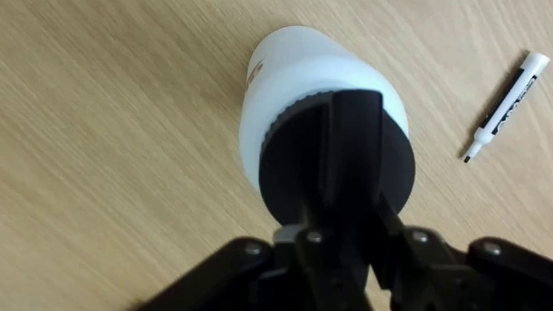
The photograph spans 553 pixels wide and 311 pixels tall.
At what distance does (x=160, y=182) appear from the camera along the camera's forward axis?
45.0cm

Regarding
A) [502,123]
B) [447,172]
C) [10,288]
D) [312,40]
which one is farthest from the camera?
[10,288]

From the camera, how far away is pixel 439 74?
42.2cm

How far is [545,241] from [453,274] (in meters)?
0.477

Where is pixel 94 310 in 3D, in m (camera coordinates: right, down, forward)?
(-0.220, 0.188, 0.507)

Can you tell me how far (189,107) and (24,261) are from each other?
26.8cm

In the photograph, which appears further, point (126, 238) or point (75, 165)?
point (126, 238)

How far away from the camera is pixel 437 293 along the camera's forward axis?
0.097 meters

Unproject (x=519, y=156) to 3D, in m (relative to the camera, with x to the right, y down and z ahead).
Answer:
(0.252, 0.002, 0.457)

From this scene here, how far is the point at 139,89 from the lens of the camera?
1.353 ft

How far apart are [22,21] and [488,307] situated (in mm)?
429

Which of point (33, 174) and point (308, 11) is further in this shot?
point (33, 174)

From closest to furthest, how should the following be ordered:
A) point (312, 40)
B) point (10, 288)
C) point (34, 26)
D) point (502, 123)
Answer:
point (312, 40) → point (34, 26) → point (502, 123) → point (10, 288)

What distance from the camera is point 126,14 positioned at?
0.388 m

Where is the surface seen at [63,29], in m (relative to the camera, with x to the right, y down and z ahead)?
(-0.193, -0.114, 0.389)

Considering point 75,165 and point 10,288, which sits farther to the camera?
point 10,288

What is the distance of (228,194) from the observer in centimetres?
45.9

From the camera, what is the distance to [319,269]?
0.339ft

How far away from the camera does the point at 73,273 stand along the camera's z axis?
1.599 feet

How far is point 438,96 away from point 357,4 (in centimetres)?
12.0

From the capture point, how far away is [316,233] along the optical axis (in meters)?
0.128

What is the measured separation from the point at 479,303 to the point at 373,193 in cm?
6.9

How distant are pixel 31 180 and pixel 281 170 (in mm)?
358
